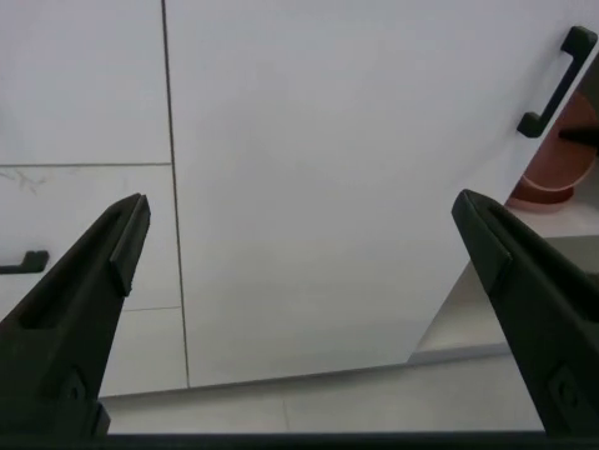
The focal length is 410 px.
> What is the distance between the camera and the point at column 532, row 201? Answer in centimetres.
63.2 cm.
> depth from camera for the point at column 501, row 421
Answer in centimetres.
80.0 cm.
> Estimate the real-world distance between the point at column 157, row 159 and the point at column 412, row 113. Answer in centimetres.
24.1 cm.
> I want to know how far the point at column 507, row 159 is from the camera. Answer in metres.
0.464 m.
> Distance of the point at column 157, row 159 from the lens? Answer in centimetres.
36.5 cm.
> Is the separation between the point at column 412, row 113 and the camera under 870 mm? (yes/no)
Yes.
